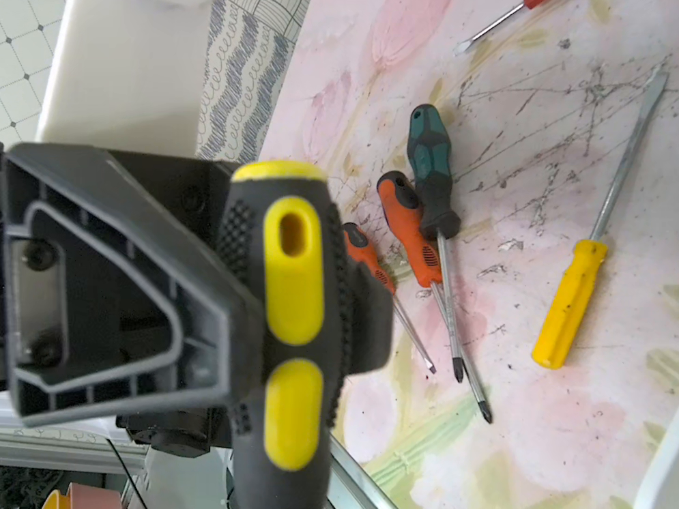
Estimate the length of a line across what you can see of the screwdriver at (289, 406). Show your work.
Real span ≈ 1.9 cm
Edge pixels: (229, 411), (334, 403)
Span in the image = √((334 - 229)² + (411 - 403)²) = 105 px
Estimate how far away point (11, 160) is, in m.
0.104
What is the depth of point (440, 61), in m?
0.404
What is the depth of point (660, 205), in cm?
23.8
